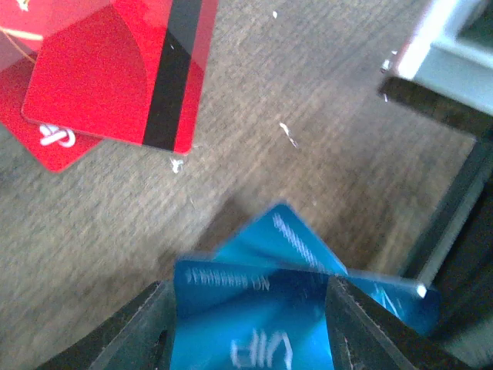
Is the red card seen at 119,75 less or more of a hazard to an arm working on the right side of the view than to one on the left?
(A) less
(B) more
(A) less
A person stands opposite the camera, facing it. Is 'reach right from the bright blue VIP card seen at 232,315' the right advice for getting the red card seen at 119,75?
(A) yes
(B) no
(A) yes
